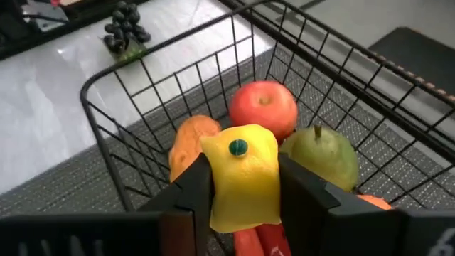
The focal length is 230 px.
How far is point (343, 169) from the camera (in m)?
0.200
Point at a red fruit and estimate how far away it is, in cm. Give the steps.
Location: (263, 107)
Endpoints: (233, 95), (296, 119)
Apparent span = √((296 − 233)² + (119 − 95)²) = 67 px
Actual span ≈ 7.4 cm
Distance from the camera = focal length × actual span ÷ apparent span = 230 × 7.4 ÷ 67 = 25.4 cm
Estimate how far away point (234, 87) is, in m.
0.351
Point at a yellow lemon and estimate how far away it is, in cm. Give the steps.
Location: (240, 150)
Endpoints: (237, 126), (249, 227)
Apparent span = √((249 − 237)² + (227 − 126)²) = 102 px
Actual span ≈ 4.4 cm
Distance from the camera = focal length × actual span ÷ apparent span = 230 × 4.4 ÷ 102 = 9.9 cm
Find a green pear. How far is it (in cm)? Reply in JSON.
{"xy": [316, 146], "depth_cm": 18.8}
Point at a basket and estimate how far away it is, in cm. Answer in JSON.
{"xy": [131, 116], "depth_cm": 33.1}
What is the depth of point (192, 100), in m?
0.341
